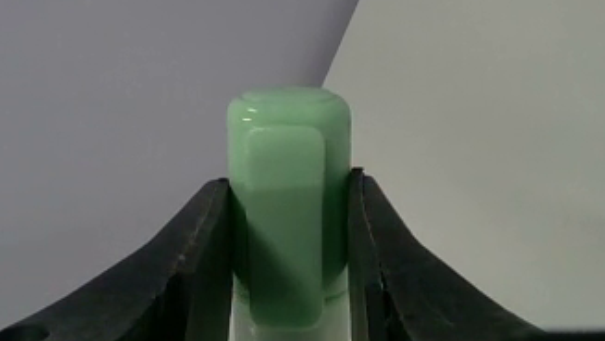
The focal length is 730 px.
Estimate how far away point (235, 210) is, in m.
0.137
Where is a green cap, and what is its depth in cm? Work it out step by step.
Location: (287, 134)
Edge pixels: (287, 88), (295, 326)
Span in pixels = sqrt((295 - 287)**2 + (326 - 88)**2) = 238 px
True span ~ 4.6 cm
Distance from the camera = focal length * true span / span in pixels = 730 * 4.6 / 238 = 14.1 cm
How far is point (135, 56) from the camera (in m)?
0.628
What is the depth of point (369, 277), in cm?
9.7
